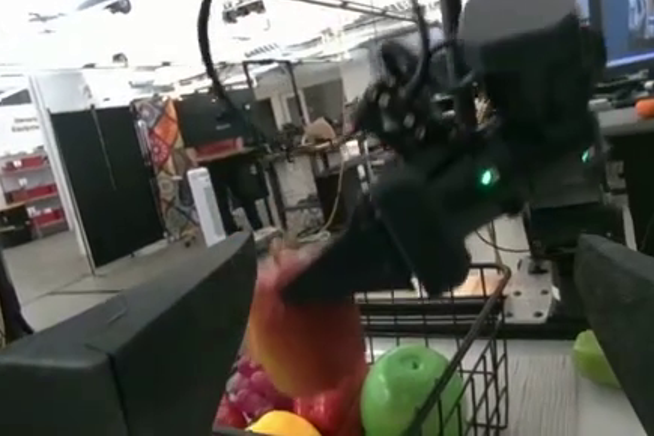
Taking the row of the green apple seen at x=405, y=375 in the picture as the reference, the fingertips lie above it.
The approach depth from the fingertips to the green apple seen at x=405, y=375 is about 0.179 meters.
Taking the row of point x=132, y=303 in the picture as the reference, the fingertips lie above it.
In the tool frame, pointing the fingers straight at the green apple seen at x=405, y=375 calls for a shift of 0.011 meters to the right and 0.200 meters down.
